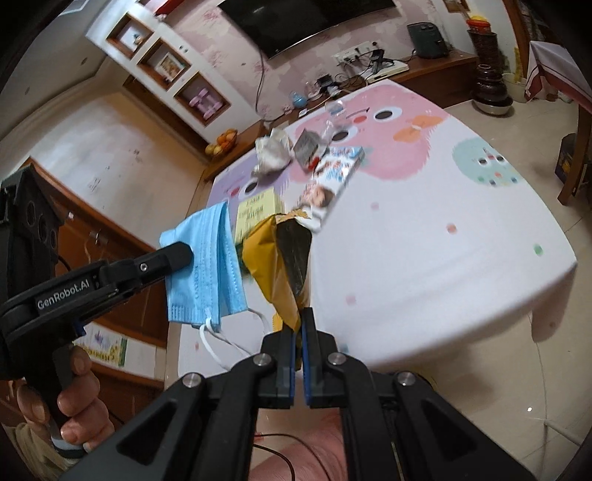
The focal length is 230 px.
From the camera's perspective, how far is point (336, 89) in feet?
3.861

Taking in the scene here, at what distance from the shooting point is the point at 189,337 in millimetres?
387

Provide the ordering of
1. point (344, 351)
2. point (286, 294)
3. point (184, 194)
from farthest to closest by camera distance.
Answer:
1. point (184, 194)
2. point (344, 351)
3. point (286, 294)

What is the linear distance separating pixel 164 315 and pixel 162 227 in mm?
912

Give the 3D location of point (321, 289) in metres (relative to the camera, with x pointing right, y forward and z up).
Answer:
(0.030, 0.281, -0.044)

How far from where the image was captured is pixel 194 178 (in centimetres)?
274.9

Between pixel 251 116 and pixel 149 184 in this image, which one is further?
pixel 149 184

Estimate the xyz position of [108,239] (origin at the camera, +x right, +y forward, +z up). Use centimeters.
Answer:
(-176.3, 157.4, 13.5)

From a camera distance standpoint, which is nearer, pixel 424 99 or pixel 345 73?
pixel 424 99

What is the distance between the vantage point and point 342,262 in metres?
0.284

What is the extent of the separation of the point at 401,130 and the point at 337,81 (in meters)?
1.357

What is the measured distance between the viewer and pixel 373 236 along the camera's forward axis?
27.5 centimetres

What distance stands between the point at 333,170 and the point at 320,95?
1416mm

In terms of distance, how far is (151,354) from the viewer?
1.449m

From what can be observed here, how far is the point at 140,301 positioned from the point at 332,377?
220.9 centimetres

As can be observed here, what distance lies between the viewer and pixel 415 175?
279 millimetres

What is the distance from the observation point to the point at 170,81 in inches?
42.78

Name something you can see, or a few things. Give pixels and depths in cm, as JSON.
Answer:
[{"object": "yellow wrapper", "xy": [266, 255], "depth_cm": 9.0}]
